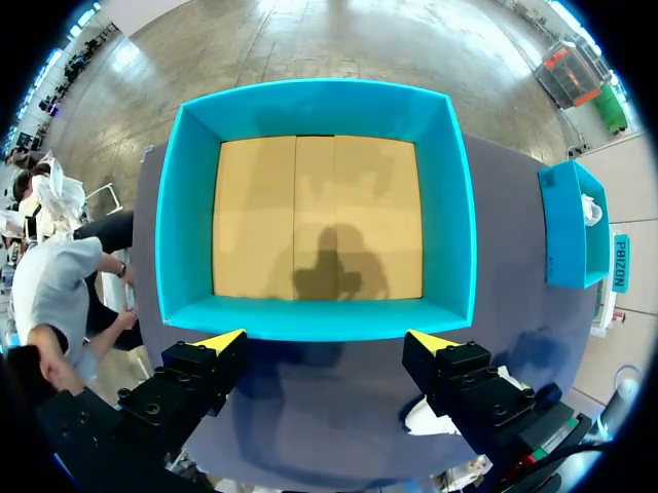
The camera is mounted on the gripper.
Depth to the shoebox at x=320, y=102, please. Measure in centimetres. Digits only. 24.4
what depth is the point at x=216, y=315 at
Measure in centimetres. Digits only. 23.7
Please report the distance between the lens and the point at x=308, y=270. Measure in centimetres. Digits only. 33.8
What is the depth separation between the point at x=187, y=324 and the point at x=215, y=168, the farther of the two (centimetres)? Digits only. 12.5
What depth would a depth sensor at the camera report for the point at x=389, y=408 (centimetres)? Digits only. 34.5
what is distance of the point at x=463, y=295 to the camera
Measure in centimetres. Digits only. 21.8
